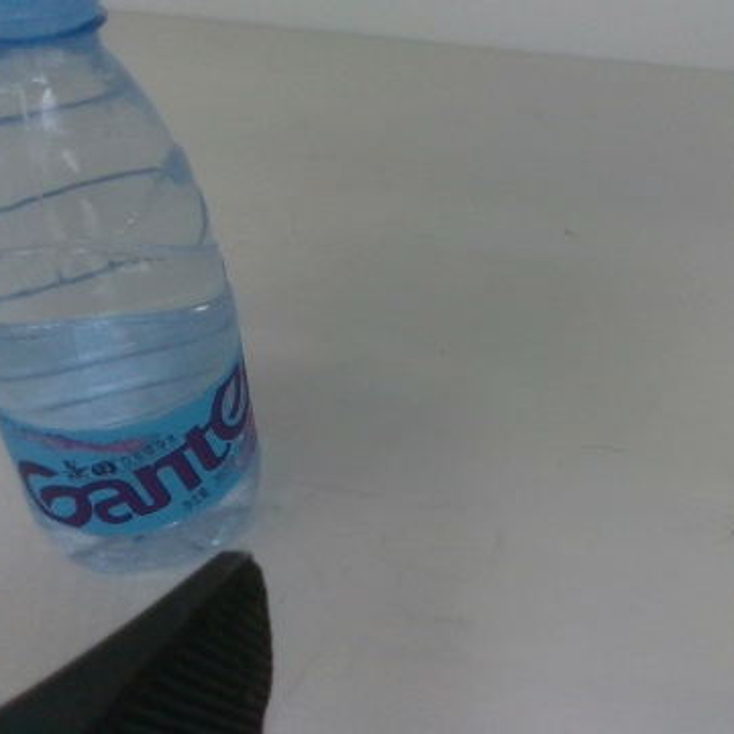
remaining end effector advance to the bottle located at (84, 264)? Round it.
10 centimeters
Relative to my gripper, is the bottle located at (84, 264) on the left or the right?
left
